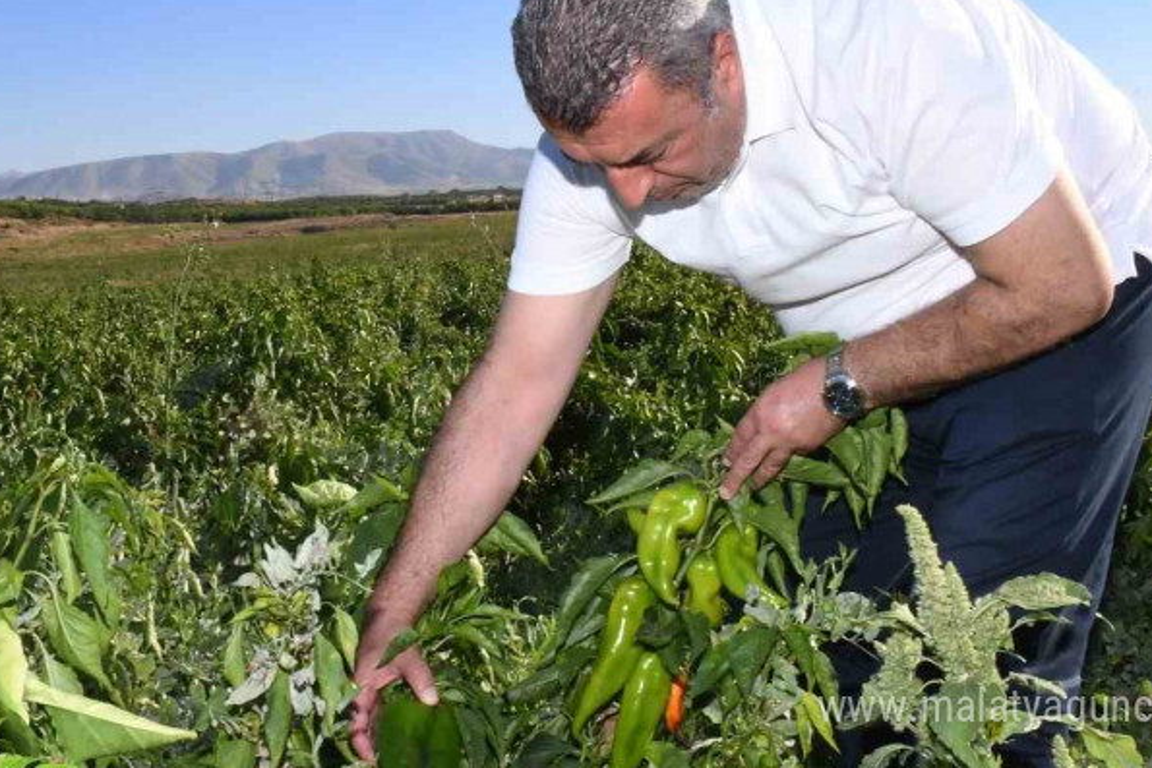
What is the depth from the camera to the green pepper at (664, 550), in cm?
166.7
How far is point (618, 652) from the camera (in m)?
1.633
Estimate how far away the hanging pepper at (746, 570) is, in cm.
168.9
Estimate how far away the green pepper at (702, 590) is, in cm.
168.7
